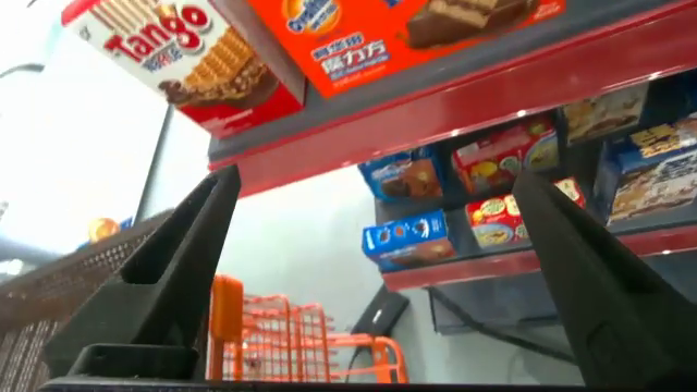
(1) Give me the range from the camera to point (64, 267).
Solution: 49.8 cm.
(2) Say how much deeper point (633, 96) sits than point (166, 357).
Solution: 44.8 cm.
(3) I'd like the distance from the camera to point (266, 76).
Solution: 28.5 cm.
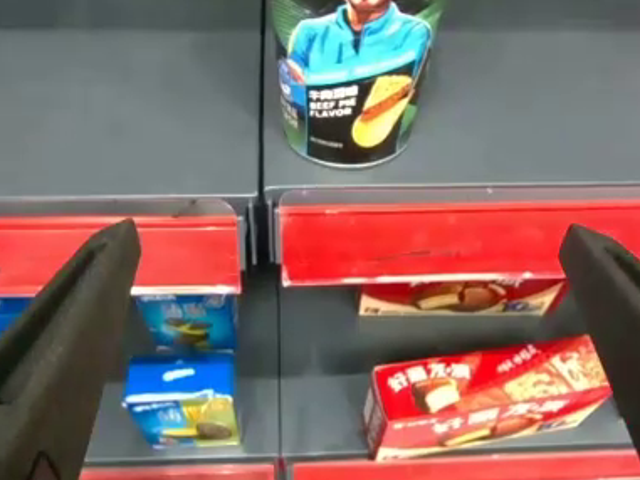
(4) Give me the range from the camera to the green can seen at (360, 56).
Solution: 21.9 cm.
(5) Say how much deeper point (355, 401) sits than point (355, 136).
Solution: 33.1 cm.
(6) I'd like the distance from the camera to the red box seen at (486, 396).
Solution: 49.0 cm.
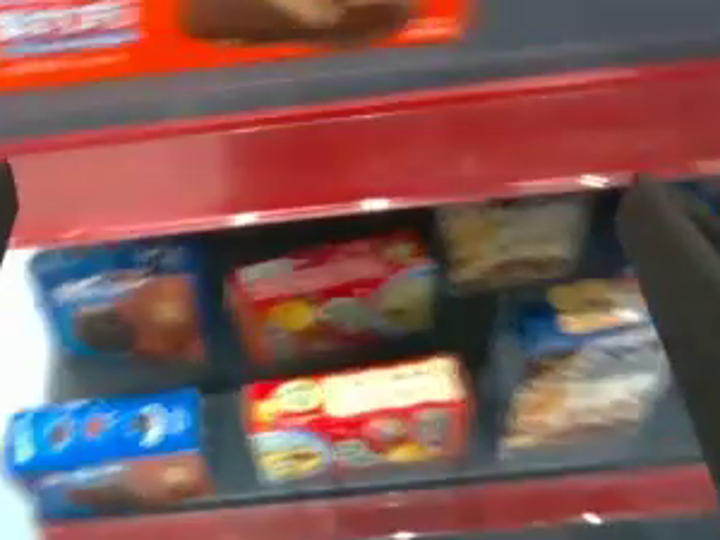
(7) Give me the range from the camera to point (241, 126).
Solution: 28.4 cm.
(8) I'd like the distance from the camera to point (457, 447).
Solution: 62.3 cm.
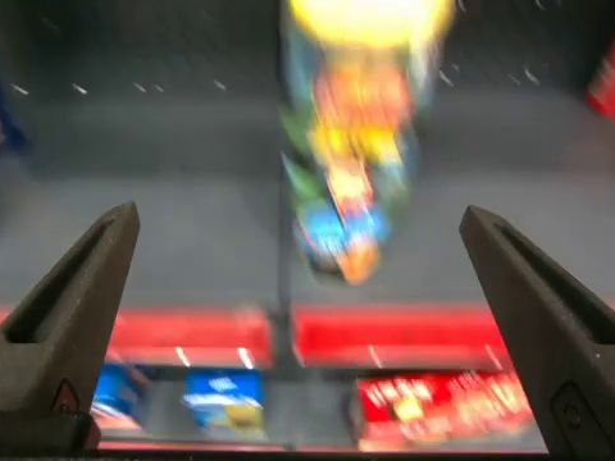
(9) Give me the range from the camera to point (62, 310).
Solution: 7.9 cm.
(10) I'd like the distance from the camera to the yellow-lidded can seen at (359, 142).
Solution: 26.1 cm.
